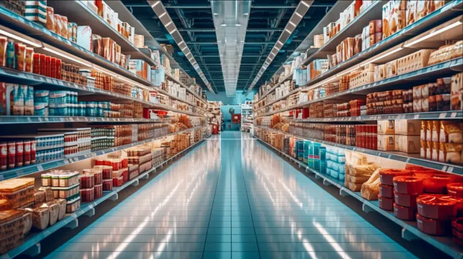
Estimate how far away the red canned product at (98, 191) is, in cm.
372.3
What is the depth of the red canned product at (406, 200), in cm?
271.5
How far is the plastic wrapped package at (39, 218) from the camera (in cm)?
255.3
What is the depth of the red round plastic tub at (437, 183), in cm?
274.6
